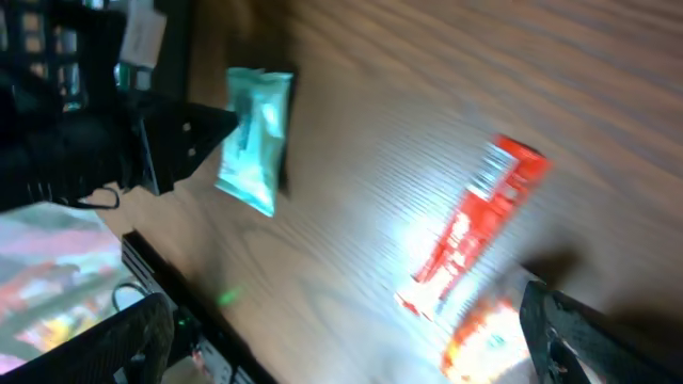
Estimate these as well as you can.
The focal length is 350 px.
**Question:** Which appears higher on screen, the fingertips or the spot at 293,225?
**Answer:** In the shot, the spot at 293,225 appears higher than the fingertips.

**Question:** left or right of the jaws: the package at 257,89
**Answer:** From what I can see, left.

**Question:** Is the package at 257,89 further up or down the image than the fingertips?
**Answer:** The package at 257,89 is further up in the image.

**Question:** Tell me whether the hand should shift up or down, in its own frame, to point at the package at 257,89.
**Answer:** You'd move up.

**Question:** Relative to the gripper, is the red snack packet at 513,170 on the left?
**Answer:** no

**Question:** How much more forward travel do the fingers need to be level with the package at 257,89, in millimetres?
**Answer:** 255 mm or so.

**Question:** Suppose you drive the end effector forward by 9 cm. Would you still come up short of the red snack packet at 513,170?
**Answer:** yes

